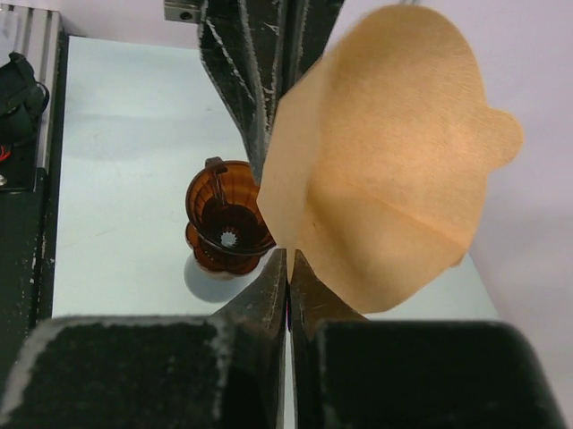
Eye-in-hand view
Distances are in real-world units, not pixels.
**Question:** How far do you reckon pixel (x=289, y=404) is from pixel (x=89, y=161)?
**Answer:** approximately 462mm

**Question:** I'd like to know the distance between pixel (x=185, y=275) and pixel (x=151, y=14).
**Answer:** approximately 539mm

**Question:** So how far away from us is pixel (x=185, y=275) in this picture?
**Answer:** approximately 498mm

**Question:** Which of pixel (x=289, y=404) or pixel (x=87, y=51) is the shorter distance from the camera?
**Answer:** pixel (x=289, y=404)

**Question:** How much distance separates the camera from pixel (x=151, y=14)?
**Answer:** approximately 690mm

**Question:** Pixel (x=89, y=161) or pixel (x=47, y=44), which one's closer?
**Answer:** pixel (x=89, y=161)

